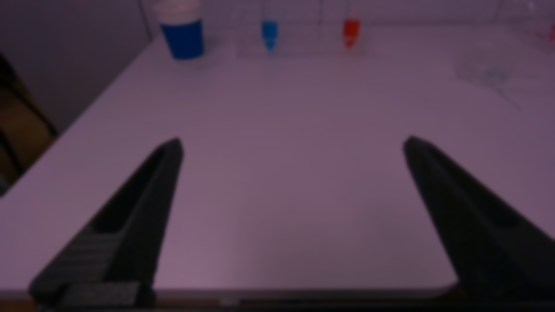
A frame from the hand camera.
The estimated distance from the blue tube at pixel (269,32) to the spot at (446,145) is 362 millimeters.
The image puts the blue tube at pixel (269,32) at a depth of 523 millimeters.
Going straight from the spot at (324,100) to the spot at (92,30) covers 690 millimeters.
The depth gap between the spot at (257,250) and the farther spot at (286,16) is 410 millimeters.
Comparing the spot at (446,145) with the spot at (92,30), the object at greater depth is the spot at (92,30).
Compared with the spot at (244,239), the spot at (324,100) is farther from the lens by 166 millimeters.
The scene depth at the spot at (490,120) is 359 millimeters.
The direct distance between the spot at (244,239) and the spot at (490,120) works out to 347 millimeters.
